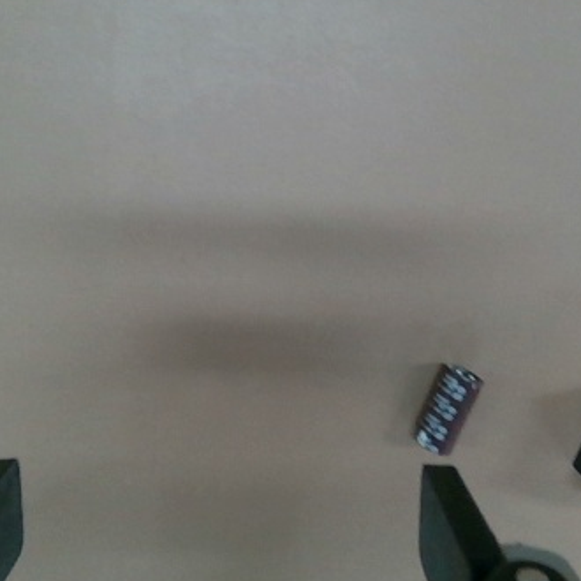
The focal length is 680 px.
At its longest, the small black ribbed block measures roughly 65 millimeters.
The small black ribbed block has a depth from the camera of 490 millimeters.
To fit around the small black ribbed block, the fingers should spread 33 millimeters.
